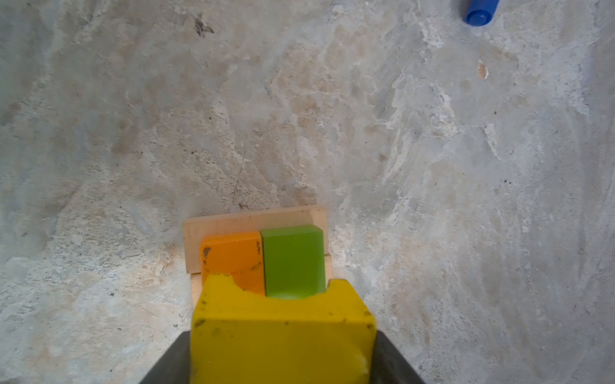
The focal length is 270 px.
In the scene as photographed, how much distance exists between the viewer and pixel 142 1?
127mm

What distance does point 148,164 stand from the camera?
133mm

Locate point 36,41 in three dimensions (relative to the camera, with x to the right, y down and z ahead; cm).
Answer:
(-12.9, -6.8, 11.4)

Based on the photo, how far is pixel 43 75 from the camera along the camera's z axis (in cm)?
11.6

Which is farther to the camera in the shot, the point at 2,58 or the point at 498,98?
the point at 498,98

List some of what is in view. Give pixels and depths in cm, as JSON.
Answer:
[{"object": "yellow oblong wooden block", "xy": [281, 345], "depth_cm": 8.2}, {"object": "orange wooden bar", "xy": [233, 262], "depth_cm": 12.1}]

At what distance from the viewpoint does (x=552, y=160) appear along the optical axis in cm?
21.0

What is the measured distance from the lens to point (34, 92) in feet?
0.378

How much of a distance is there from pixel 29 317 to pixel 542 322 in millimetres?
328

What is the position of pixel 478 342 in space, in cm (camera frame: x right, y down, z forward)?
(11.8, 9.8, 20.4)

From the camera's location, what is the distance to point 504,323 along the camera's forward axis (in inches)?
8.23

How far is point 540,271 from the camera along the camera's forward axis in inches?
8.46

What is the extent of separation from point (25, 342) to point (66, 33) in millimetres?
146

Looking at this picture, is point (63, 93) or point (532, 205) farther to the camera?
point (532, 205)

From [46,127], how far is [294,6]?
140mm

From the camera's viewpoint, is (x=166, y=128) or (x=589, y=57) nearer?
(x=166, y=128)

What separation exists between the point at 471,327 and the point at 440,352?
2.8 cm

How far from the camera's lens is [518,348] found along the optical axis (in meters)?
0.215
